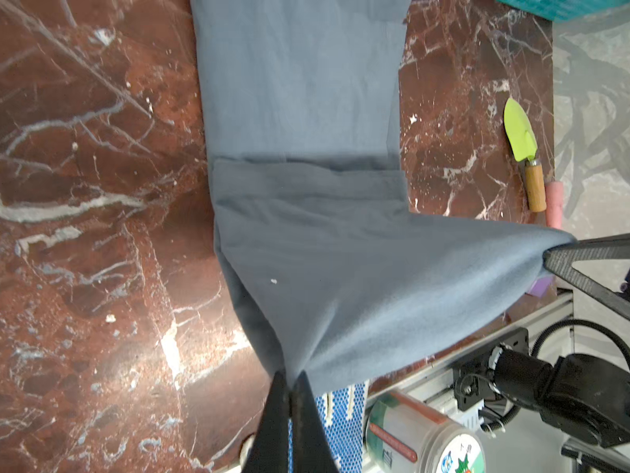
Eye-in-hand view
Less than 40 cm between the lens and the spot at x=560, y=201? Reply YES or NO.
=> NO
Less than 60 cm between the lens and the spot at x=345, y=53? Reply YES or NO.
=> YES
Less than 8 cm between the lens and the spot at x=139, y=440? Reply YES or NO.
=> NO
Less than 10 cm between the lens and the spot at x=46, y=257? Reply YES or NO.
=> NO
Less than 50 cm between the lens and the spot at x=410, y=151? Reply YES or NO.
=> YES
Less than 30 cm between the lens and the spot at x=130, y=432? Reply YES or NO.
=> YES
